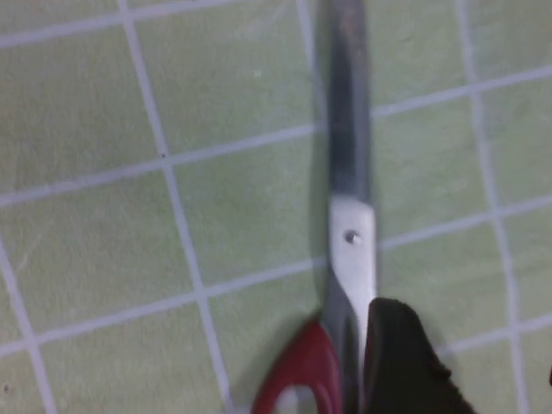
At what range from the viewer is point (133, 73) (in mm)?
158

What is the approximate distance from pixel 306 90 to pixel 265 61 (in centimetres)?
1.4

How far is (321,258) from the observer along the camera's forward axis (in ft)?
0.57

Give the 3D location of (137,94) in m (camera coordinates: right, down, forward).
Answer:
(-0.038, -0.031, 0.158)

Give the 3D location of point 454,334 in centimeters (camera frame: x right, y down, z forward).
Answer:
(5.7, 4.1, 18.4)

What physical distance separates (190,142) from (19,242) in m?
0.05

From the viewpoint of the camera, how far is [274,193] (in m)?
0.17

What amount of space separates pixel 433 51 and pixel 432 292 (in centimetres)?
7.3

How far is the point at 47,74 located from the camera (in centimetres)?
15.3

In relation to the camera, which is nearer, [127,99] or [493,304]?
[127,99]

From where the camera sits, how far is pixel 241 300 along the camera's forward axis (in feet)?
0.55

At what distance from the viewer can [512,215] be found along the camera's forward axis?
0.18m

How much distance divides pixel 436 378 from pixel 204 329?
0.10 meters

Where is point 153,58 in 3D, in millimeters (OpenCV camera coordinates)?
(-33, -40, 158)

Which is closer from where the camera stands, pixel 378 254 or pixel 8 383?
pixel 8 383

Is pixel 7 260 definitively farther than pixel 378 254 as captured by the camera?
No

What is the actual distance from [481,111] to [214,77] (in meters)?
0.08

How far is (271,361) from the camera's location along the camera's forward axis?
17.2cm

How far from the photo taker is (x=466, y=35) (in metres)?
0.18

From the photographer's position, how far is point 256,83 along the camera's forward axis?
0.17 metres

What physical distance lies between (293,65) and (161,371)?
96 mm
